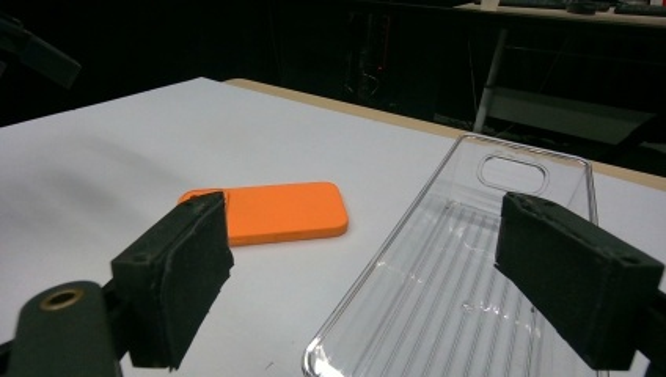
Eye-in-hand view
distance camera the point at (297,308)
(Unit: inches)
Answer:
The depth is 9.1 inches.
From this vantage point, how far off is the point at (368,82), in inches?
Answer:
81.7 inches from the camera.
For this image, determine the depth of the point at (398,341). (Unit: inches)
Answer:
Around 8.3 inches.
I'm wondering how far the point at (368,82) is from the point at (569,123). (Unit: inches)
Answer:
Roughly 42.2 inches in a straight line.
